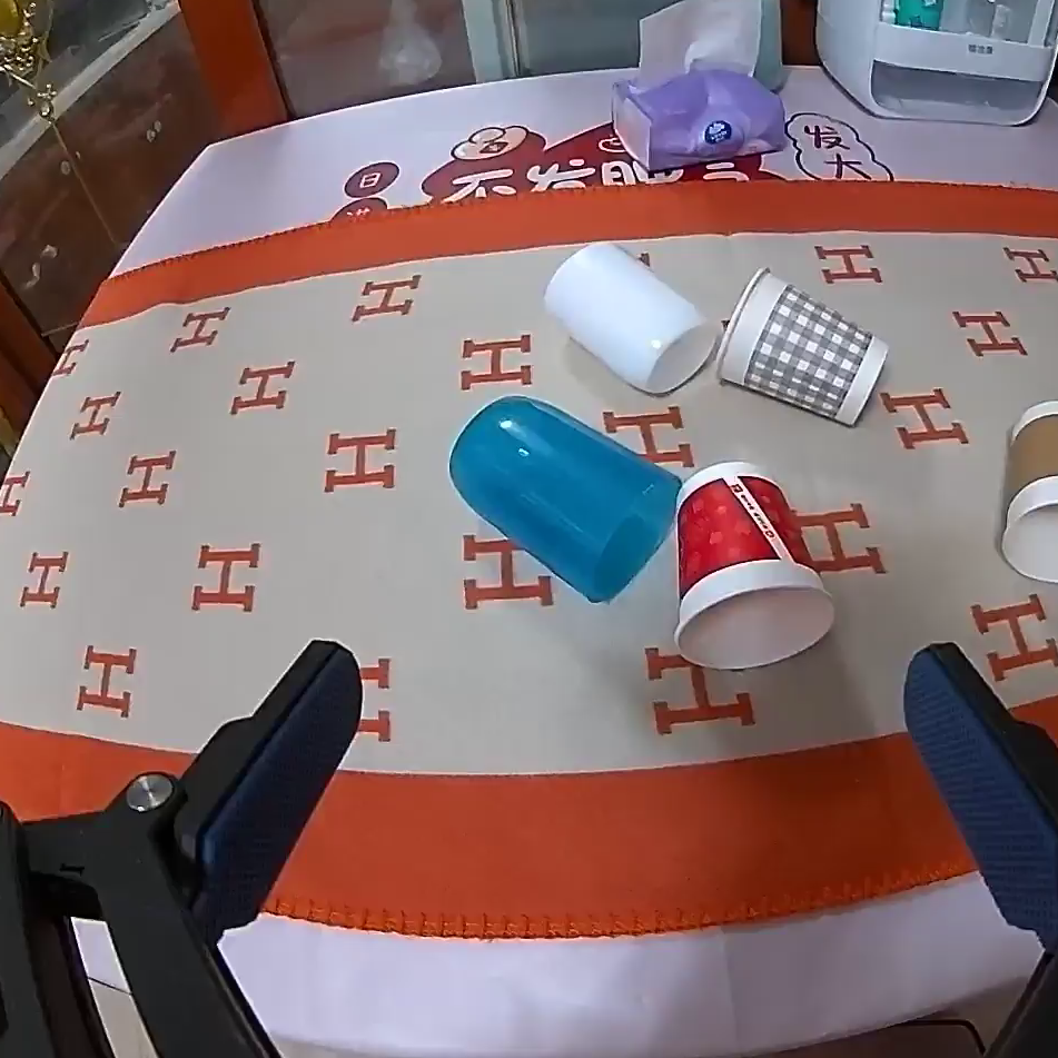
If the blue plastic cup at (556, 497) is nudged a bit to the right in the camera view, does the horizontal gap between it and the checked cup at (807, 349) shrink?
Answer:
yes
If the white cup at (629, 316) slid into the checked cup at (807, 349), which way would the checked cup at (807, 349) get knocked from the camera's view, left or right?
Answer:
right
To centre the tissue pack in a zoomed-in view, which direction should the view window pan, left or right?
Answer:
right
For someone facing the lens head-on, which arm, left or right, could reach the tissue pack without crossing their body?
Answer:
left
If this image were mirrored left-to-right, would the red paper cup at (745, 570) then be to the left or right of the blue plastic cup at (556, 497)?
Answer:
left
